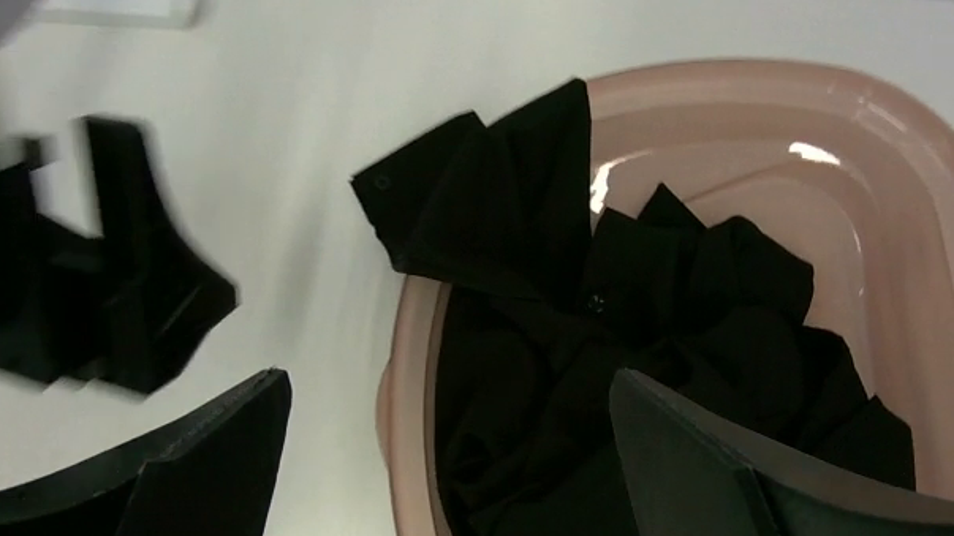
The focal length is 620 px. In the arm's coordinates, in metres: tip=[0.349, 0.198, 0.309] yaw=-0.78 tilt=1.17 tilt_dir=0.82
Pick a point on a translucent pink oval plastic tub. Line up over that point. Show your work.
Translucent pink oval plastic tub: pixel (821, 154)
Where the gripper would land: (482, 443)
Offset right in the image ≈ 0.229 m
Offset up in the image ≈ 0.187 m
Image right, in the arm's axes = (cos(yaw), sin(yaw)) = (cos(-0.78), sin(-0.78)) = (0.711, -0.703)
Image up, in the arm's axes = (-sin(yaw), cos(yaw)) = (0.703, 0.711)
Move = offset right × image right + offset up × image up = 0.229 × (0.711, -0.703) + 0.187 × (0.703, 0.711) = (0.294, -0.028) m
Target = tip + move = (0.349, 0.198) + (0.294, -0.028) = (0.643, 0.170) m
Length of the move = √(0.294² + (-0.028)²) = 0.295 m
Already lined up (within 0.02 m)? 0.295 ≥ 0.02, so no
